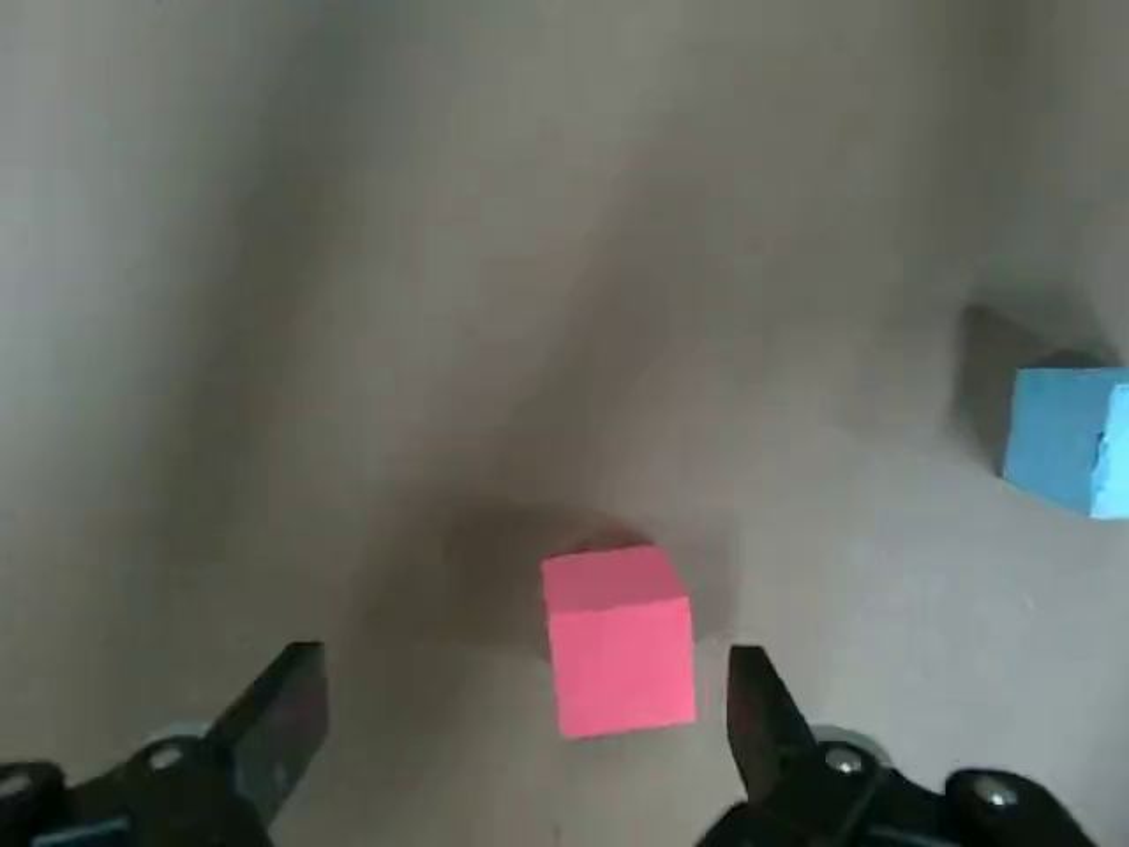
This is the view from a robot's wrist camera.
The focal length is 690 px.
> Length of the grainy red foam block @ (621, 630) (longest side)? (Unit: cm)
Probably 8.1 cm.
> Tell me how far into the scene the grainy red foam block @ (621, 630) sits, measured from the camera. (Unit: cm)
Maybe 27.9 cm.
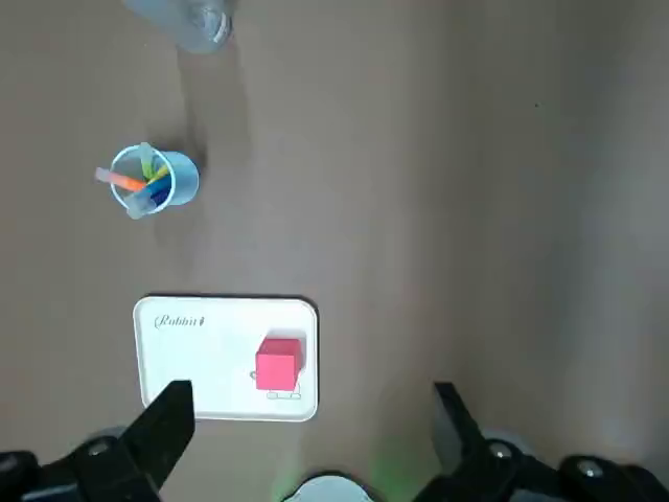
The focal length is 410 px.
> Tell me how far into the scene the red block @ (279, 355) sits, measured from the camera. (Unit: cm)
Maybe 61.9 cm.
